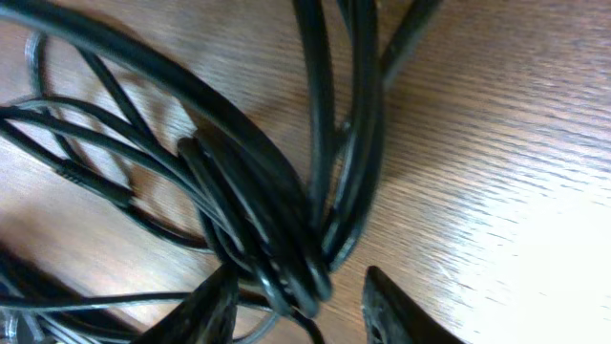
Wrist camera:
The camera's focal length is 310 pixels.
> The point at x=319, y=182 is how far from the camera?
Approximately 8.9 centimetres.
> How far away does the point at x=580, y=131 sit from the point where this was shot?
Approximately 8.2 centimetres.
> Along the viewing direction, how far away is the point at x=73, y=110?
Approximately 15.6 centimetres.
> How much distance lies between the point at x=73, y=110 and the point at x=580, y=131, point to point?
Approximately 20.6 centimetres.
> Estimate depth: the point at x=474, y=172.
Approximately 9.7 centimetres.
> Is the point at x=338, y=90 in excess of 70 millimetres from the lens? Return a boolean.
True
